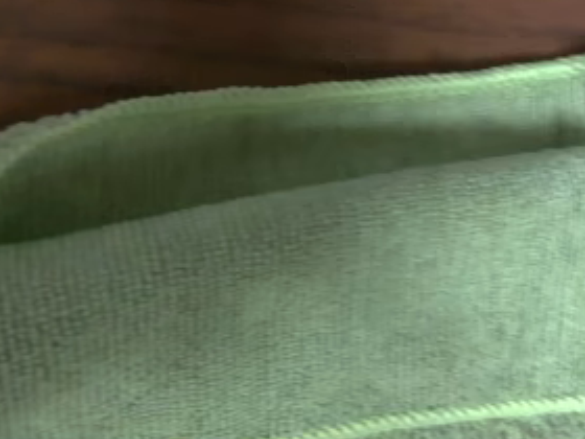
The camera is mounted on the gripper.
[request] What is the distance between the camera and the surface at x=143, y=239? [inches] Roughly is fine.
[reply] 5 in
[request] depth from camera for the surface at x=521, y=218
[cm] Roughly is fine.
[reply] 16 cm
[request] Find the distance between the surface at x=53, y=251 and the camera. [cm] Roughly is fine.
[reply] 12 cm
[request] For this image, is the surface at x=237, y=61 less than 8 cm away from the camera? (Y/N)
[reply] N
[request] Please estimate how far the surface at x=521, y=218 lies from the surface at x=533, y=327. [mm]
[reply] 26 mm
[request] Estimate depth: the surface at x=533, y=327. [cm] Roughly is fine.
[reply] 16 cm
